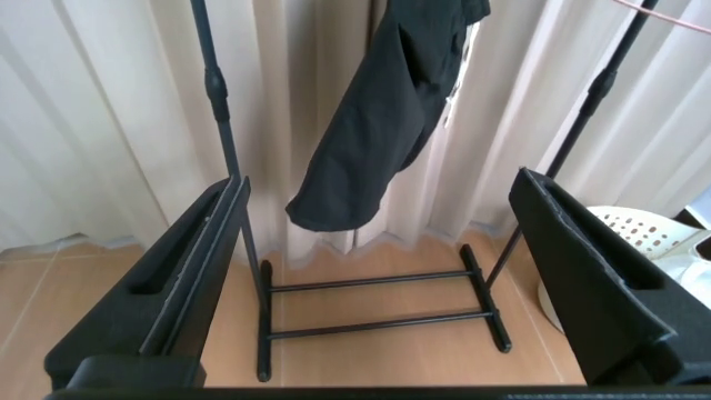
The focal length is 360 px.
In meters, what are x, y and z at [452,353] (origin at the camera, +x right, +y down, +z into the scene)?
(0.320, 0.495, 1.157)

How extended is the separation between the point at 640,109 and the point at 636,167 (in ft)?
0.948

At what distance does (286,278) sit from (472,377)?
70.6cm

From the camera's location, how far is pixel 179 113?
0.960 m

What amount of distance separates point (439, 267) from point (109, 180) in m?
1.171

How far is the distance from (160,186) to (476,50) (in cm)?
99.2

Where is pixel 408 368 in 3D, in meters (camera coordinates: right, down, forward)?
(0.171, 0.523, 1.120)

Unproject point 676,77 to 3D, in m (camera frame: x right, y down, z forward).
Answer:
(0.947, -0.362, 1.049)

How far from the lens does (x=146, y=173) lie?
3.439ft

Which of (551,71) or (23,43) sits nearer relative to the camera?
(23,43)

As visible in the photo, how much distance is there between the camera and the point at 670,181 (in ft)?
4.616

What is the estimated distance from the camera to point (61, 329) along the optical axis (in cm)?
117.7

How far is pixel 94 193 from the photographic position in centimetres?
116.6

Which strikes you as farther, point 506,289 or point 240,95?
point 506,289

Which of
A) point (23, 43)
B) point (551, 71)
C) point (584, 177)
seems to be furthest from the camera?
point (584, 177)

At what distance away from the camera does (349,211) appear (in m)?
0.582

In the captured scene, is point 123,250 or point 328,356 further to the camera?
point 123,250

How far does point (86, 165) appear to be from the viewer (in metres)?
1.069

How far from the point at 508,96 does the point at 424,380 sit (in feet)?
2.865

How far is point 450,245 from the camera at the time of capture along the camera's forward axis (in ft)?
4.864

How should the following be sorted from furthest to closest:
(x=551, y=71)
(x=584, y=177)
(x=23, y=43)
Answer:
1. (x=584, y=177)
2. (x=551, y=71)
3. (x=23, y=43)

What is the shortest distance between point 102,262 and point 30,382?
1.425 ft

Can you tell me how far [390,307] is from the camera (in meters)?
1.267
